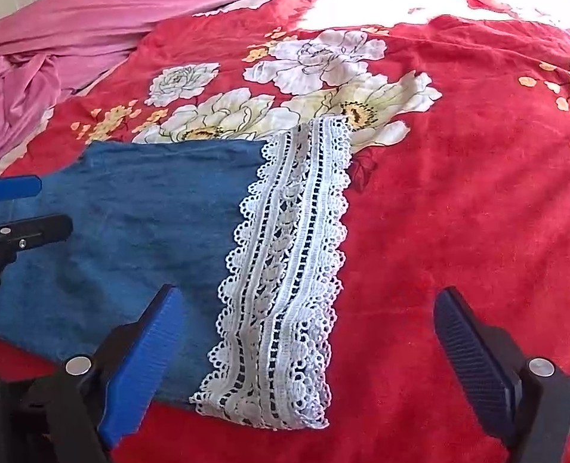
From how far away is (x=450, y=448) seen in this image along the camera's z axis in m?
0.130

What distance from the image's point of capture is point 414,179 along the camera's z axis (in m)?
0.226

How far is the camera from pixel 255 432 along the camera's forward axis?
0.166 m

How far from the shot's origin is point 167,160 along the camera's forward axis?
0.309 m

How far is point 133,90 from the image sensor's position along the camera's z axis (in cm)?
48.2

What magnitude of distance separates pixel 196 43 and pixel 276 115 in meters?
0.397

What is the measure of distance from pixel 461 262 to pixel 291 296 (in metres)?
0.091

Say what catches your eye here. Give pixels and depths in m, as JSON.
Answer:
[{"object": "crumpled pink sheet", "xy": [122, 12], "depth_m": 0.698}, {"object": "pants", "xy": [134, 221], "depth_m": 0.267}]

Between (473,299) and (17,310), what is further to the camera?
(17,310)

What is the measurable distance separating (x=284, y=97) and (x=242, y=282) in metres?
0.227

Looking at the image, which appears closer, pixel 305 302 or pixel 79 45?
pixel 305 302

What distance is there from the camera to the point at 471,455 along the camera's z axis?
124 millimetres

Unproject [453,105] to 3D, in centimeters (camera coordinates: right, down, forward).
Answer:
(13.5, -10.0, 26.0)

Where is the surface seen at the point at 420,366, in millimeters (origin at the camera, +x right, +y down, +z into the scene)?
(62, 65, 156)

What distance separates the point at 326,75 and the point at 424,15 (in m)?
0.212

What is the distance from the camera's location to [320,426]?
0.154 metres

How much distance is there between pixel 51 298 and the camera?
0.807 feet

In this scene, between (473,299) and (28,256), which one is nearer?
(473,299)
